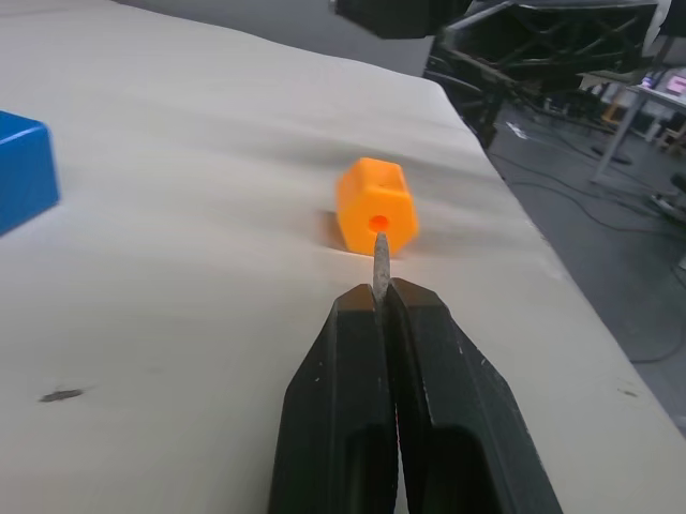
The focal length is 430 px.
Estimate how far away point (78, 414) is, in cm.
8.8
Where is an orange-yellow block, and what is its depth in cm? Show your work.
Position in the image: (375, 207)
Edge pixels: (335, 208), (413, 204)
Size in pixels = √((413 - 335)² + (208 - 204)²) = 78 px
Physical size ≈ 3.0 cm
Distance = focal length · physical size / size in pixels = 430 · 3.0 / 78 = 16.5 cm
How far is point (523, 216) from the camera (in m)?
0.24
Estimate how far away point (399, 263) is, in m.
0.17
